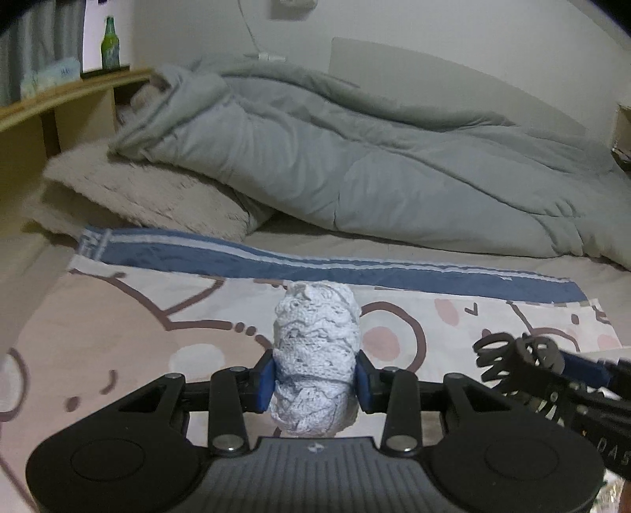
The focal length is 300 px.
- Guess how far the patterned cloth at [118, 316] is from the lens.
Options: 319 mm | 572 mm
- 319 mm
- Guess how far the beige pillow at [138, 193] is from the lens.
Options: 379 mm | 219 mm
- 379 mm
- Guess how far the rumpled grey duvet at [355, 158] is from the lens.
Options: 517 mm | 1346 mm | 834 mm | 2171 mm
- 517 mm
